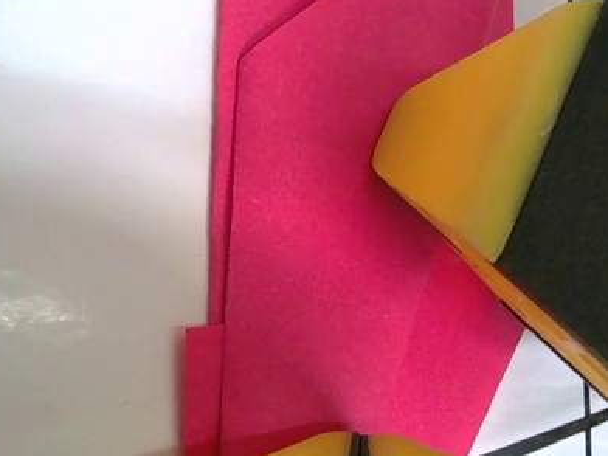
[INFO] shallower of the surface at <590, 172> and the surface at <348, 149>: the surface at <590, 172>
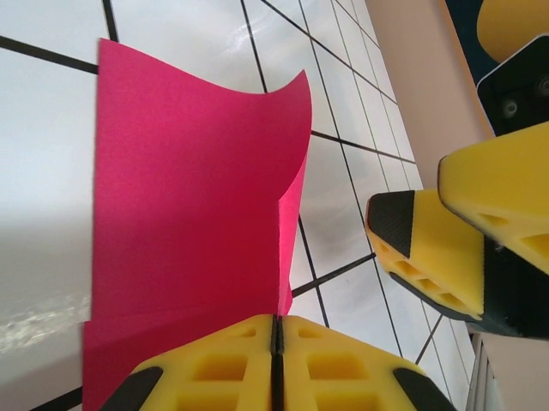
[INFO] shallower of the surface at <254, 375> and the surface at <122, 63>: the surface at <254, 375>
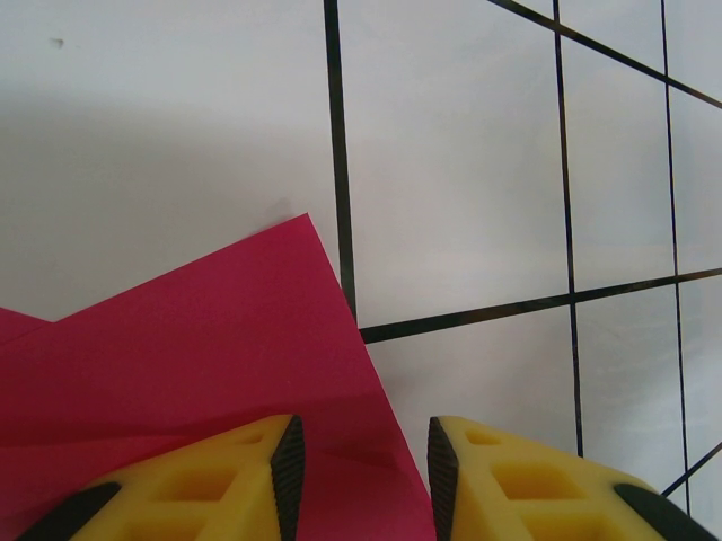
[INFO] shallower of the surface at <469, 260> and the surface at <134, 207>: the surface at <134, 207>
